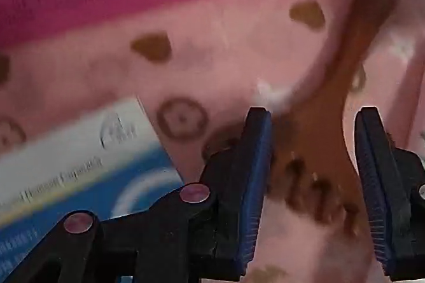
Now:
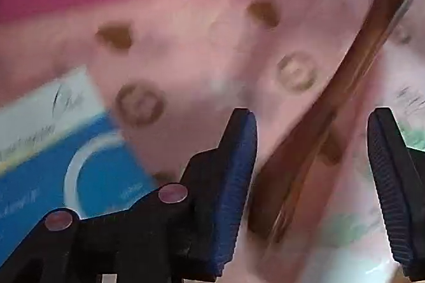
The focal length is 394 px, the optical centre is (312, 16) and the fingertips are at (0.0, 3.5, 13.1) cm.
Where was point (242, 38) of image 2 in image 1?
[285, 43]
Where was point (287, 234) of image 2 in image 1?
[347, 246]
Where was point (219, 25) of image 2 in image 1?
[260, 31]
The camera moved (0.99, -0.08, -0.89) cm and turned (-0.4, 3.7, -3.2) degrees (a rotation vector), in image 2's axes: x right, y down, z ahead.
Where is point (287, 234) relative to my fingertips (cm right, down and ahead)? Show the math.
In image 1: (347, 246)
Lens distortion: too large to triangulate
Estimated depth ≈ 14.4 cm
Right of the camera ≈ -1.0 cm
Down from the camera ≈ 9.0 cm
Offset = (right, down, depth) - fingertips = (-1.0, 9.0, 14.4) - (0.0, 3.5, 13.1) = (-1.0, 5.5, 1.3) cm
Would closing now pinch that exact spot? no
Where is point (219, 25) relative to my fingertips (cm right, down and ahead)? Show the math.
In image 1: (260, 31)
Lens distortion: too large to triangulate
Estimated depth ≈ 19.4 cm
Right of the camera = (x - centre x) · depth / focal length = (219 - 312) · 19.4 / 394 = -4.6 cm
Down from the camera = (y - centre y) · depth / focal length = (25 - 16) · 19.4 / 394 = 0.4 cm
Offset = (right, down, depth) - fingertips = (-4.6, 0.4, 19.4) - (0.0, 3.5, 13.1) = (-4.6, -3.1, 6.3) cm
Would closing now pinch that exact spot? no
